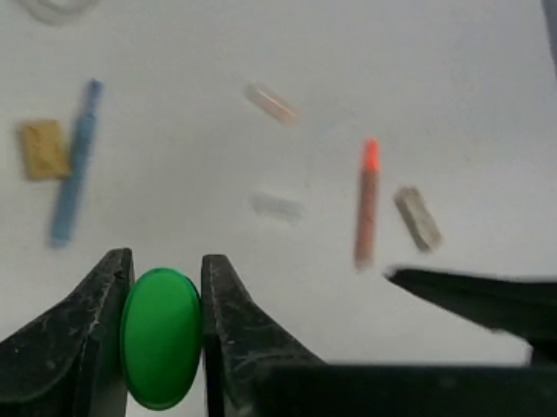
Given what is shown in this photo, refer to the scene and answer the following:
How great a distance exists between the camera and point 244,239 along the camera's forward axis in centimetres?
42.8

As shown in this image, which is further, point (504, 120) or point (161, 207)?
point (504, 120)

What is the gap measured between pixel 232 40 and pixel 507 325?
27.8cm

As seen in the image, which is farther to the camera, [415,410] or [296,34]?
[296,34]

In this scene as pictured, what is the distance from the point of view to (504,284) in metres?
0.235

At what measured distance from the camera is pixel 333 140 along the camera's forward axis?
19.33 inches

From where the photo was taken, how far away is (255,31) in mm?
451

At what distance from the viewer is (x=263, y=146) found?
44.6 cm

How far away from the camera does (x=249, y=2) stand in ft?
1.478

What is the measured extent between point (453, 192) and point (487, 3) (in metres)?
0.212

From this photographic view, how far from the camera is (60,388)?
0.071 metres

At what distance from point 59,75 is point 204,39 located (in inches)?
4.49

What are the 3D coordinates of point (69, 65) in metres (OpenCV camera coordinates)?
(-0.129, -0.089, 0.357)

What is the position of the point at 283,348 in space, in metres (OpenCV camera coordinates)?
(0.000, 0.020, 0.089)

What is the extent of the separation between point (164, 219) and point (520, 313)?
22.4 cm

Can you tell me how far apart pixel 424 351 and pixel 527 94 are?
1.020 feet

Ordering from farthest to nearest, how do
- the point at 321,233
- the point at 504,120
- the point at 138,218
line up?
1. the point at 504,120
2. the point at 321,233
3. the point at 138,218

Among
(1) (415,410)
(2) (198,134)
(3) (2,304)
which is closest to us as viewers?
(1) (415,410)

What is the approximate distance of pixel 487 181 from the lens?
61.4cm

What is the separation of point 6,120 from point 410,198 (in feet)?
1.094

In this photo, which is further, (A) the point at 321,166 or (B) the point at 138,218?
(A) the point at 321,166

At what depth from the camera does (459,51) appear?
608mm

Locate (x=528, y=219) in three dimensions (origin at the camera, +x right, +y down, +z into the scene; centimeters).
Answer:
(25.0, 1.1, 65.1)
